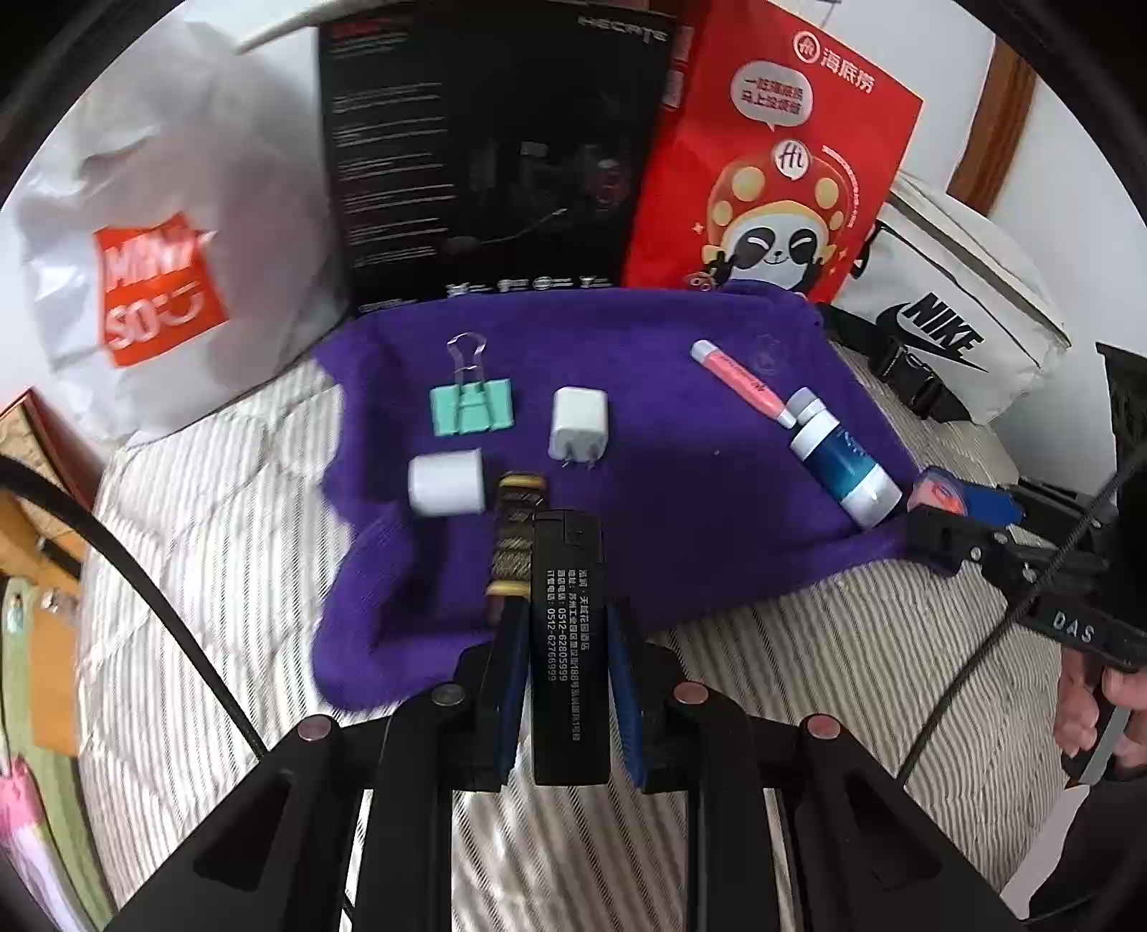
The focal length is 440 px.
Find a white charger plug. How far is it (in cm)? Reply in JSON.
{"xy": [579, 419], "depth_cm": 21.7}
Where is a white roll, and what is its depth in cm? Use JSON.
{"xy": [444, 482], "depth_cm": 19.0}
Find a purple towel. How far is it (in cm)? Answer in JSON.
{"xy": [644, 429], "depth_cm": 25.2}
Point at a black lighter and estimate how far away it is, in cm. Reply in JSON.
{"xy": [569, 631], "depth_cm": 11.5}
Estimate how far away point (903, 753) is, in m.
0.163
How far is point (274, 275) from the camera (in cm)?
19.4
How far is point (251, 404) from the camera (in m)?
0.239
